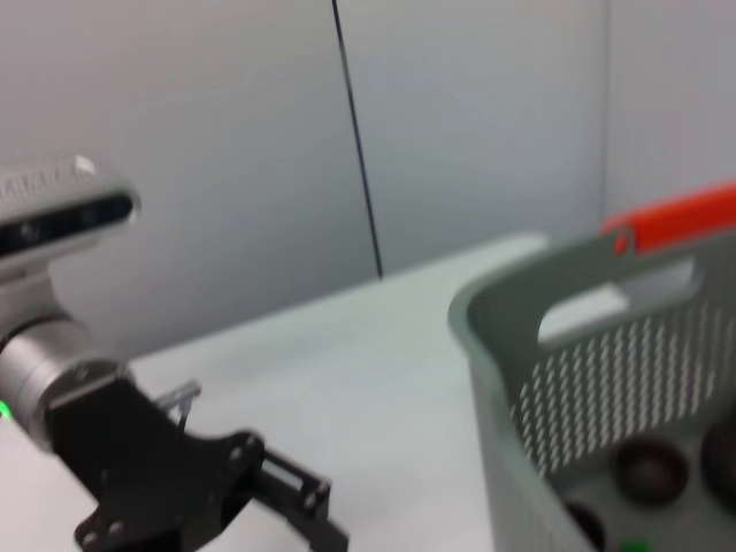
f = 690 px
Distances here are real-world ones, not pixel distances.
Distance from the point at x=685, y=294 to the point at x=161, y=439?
12.8in
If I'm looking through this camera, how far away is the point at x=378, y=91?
29.3in
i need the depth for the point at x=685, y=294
17.5in
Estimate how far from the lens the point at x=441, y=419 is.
22.4in
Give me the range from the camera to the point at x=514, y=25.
28.4in
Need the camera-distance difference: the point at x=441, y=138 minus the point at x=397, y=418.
8.0in
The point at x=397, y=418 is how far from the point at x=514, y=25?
16.6in
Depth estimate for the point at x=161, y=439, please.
14.1in
